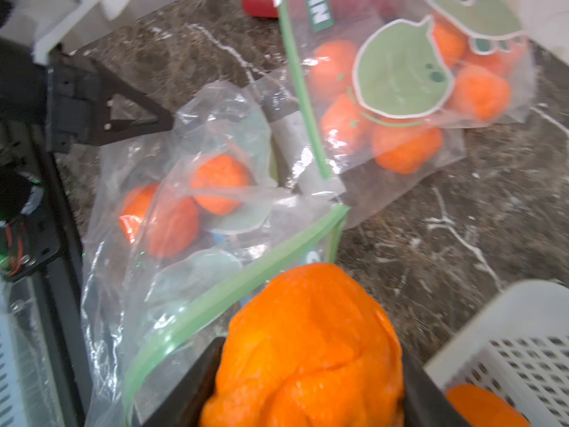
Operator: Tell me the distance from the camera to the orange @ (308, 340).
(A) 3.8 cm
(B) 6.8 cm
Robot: B
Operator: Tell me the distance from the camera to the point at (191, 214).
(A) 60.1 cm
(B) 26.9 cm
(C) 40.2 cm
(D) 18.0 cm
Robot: B
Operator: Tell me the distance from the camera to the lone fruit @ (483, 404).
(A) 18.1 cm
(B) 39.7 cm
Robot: A
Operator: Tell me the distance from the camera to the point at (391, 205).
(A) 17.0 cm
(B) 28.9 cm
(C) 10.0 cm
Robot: B
